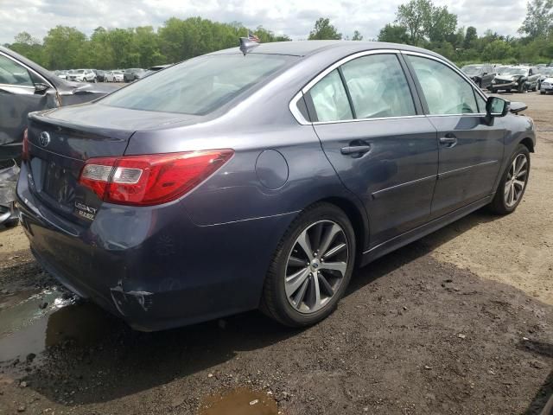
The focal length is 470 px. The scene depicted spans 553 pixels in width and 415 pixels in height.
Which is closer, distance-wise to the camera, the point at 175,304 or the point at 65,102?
the point at 175,304

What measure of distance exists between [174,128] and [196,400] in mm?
1298

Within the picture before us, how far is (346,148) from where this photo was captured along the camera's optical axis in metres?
2.78

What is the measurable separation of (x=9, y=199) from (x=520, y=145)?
5.15m

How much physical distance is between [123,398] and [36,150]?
4.80 ft

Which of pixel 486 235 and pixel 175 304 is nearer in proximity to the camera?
pixel 175 304

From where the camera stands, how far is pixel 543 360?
99.3 inches

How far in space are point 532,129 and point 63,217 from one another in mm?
4622

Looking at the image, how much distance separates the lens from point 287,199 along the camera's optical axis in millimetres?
2439

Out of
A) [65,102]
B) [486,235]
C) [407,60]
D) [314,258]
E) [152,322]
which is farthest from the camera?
[65,102]

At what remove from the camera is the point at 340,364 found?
8.26 feet

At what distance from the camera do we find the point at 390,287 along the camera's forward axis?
11.1ft

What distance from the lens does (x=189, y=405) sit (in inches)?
87.3

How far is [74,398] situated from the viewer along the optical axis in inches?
88.9

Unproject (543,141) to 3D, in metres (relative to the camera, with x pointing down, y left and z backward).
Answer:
(-1.37, -5.53, -9.73)

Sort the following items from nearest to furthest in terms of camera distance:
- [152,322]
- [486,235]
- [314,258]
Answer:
1. [152,322]
2. [314,258]
3. [486,235]

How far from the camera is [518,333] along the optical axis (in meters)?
2.80

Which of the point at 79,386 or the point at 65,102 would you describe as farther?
the point at 65,102

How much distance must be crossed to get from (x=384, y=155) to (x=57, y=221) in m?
1.95

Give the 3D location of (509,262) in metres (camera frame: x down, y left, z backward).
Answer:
(0.45, -1.89, -3.81)

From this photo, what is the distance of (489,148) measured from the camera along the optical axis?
415 cm

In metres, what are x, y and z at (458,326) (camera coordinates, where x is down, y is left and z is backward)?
(0.73, -1.11, -2.88)

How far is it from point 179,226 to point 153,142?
1.31ft
